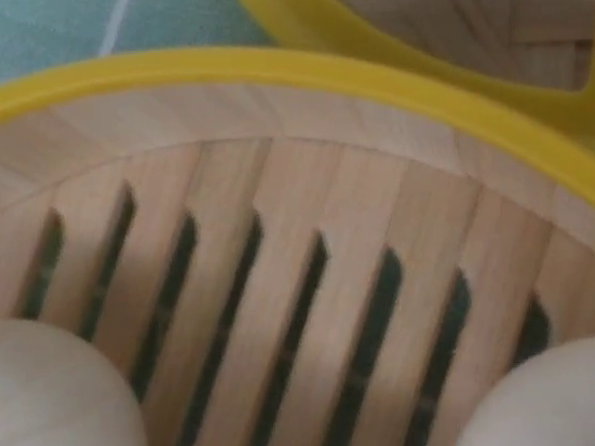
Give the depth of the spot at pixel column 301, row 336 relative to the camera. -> 0.193 m.
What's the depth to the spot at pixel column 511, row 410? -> 0.132 m.
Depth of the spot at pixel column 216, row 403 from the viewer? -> 0.189 m.
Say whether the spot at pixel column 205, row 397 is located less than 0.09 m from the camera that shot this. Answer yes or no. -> No.
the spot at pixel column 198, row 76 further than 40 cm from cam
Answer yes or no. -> No.
